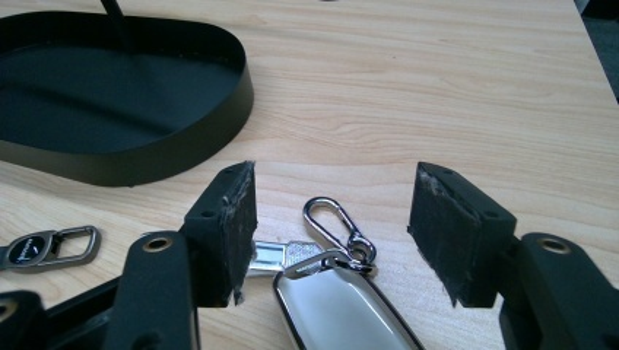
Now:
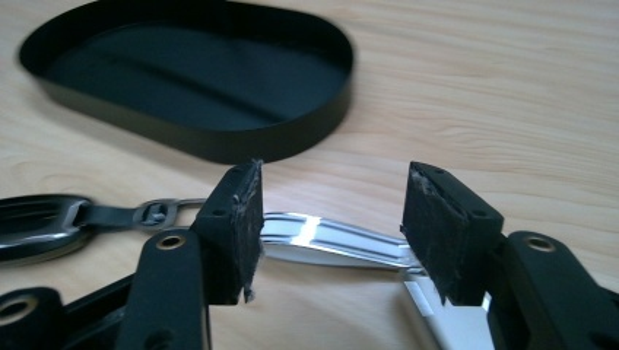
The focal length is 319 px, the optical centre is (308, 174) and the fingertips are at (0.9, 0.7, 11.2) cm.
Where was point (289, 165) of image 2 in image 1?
[183, 180]
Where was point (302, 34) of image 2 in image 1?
[203, 43]
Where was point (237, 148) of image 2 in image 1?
[130, 167]
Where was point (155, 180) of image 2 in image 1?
[37, 212]
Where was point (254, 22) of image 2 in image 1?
[153, 35]
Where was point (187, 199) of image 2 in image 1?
[70, 228]
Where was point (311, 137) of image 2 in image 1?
[209, 148]
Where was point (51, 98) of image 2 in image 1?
out of view
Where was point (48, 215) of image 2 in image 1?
out of view
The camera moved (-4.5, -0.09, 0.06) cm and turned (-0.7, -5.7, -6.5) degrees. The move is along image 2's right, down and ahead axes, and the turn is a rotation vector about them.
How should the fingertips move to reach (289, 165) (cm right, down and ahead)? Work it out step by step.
Match in image 1: (183, 180)
Lens distortion: small
Corrected for the turn = (183, 180) rotated by (0.7, 5.7, 6.5) degrees = (219, 164)
Shift in x = 219 - 289 = -70 px
Pixels from centre = 219 - 308 = -89 px
Depth = (focal length * move right - pixels from centre * move ahead) / shift = (319 * (-4.5) - (-89) * 0.06) / (-70) = (-1435.5 - (-5.34)) / (-70) = -1430.16 / (-70) = 20.4 cm
Right of the camera = (x - centre x) * depth / focal length = (289 - 308) * 20.4 / 319 = -1.2 cm
Down from the camera = (y - centre y) * depth / focal length = (165 - 174) * 20.4 / 319 = -0.6 cm
From the fingertips = (right, down, depth) - fingertips = (-1.2, -0.6, 20.4) - (0.9, 0.7, 11.2) = (-2.1, -1.3, 9.2) cm
Would closing now pinch that exact spot? no
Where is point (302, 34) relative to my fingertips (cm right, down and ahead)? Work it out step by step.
Match in image 1: (203, 43)
Lens distortion: small
Corrected for the turn = (203, 43) rotated by (0.7, 5.7, 6.5) degrees = (252, 33)
Shift in x = 252 - 302 = -50 px
Pixels from centre = 252 - 308 = -56 px
Depth = (focal length * move right - pixels from centre * move ahead) / shift = (319 * (-4.5) - (-56) * 0.06) / (-50) = (-1435.5 - (-3.36)) / (-50) = -1432.14 / (-50) = 28.6 cm
Right of the camera: about -0.5 cm
Down from the camera: about -12.7 cm
From the fingertips = (right, down, depth) - fingertips = (-0.5, -12.7, 28.6) - (0.9, 0.7, 11.2) = (-1.4, -13.4, 17.4) cm
Would closing now pinch that exact spot? no
